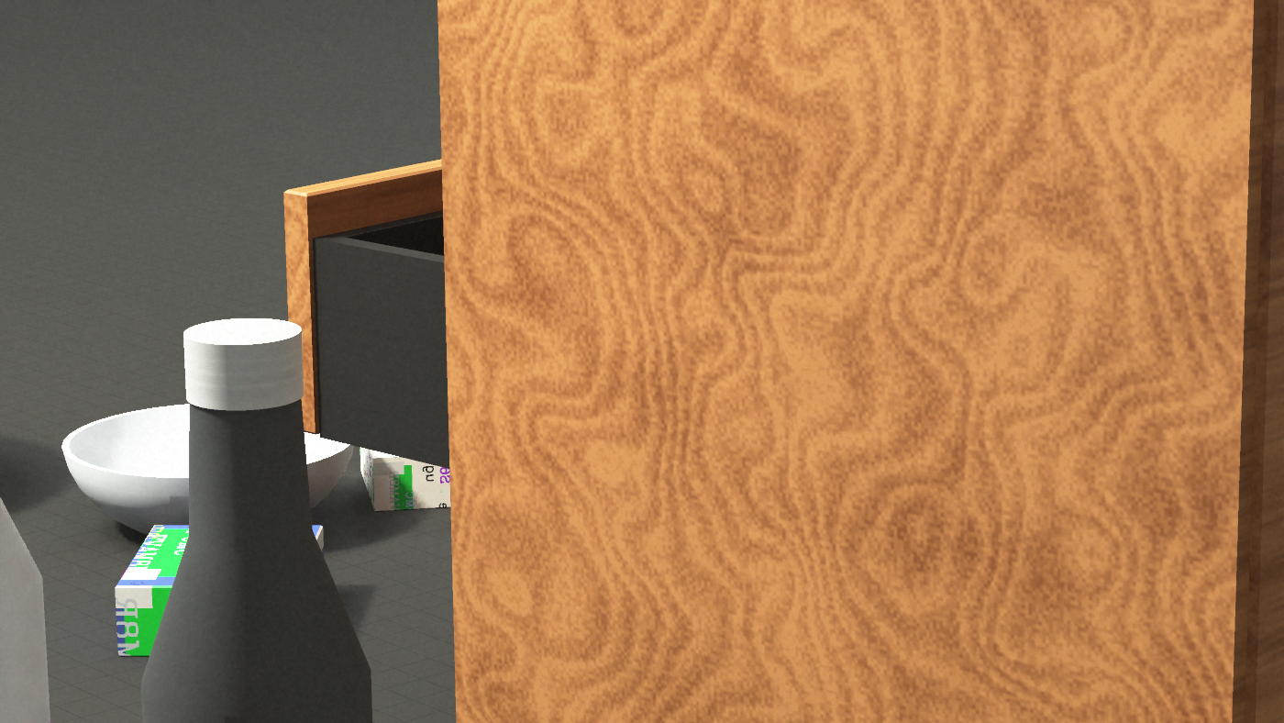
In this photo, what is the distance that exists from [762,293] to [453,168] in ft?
0.437

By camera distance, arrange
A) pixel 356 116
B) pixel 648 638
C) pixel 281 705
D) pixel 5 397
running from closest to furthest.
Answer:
1. pixel 281 705
2. pixel 648 638
3. pixel 5 397
4. pixel 356 116

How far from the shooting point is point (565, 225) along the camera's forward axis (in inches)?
43.04

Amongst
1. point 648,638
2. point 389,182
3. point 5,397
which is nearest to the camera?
point 648,638

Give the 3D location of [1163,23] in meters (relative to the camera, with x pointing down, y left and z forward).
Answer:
(-0.091, -0.140, 0.928)

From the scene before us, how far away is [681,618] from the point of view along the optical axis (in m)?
1.091

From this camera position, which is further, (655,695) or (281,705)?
(655,695)

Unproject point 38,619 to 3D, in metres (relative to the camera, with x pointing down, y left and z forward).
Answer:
(0.061, 0.143, 0.820)

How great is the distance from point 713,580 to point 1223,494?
7.66 inches

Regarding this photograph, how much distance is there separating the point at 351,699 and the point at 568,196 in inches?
9.81

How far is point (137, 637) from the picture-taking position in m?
1.351

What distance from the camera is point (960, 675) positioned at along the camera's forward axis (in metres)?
1.018

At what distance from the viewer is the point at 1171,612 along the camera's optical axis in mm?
962

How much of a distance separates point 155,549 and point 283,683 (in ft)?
1.733

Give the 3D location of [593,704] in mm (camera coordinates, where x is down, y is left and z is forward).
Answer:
(112, 16, 1125)

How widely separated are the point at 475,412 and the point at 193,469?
0.261 m

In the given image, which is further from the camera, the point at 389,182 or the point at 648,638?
the point at 389,182

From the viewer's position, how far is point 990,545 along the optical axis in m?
1.001

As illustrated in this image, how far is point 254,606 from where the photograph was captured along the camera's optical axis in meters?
0.878

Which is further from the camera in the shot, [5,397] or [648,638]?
[5,397]

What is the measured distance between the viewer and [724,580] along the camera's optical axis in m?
1.075

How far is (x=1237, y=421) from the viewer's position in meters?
0.935

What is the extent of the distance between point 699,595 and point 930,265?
14.8 cm
